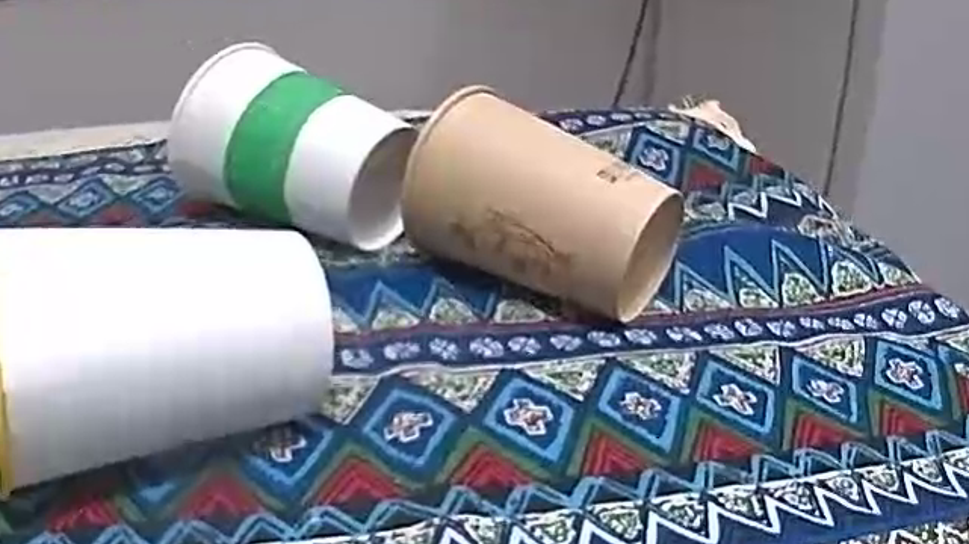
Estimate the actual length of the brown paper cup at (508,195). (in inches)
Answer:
3.9 inches
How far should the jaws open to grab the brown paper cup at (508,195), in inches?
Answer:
2.2 inches
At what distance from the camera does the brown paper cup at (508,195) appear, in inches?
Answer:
12.3 inches
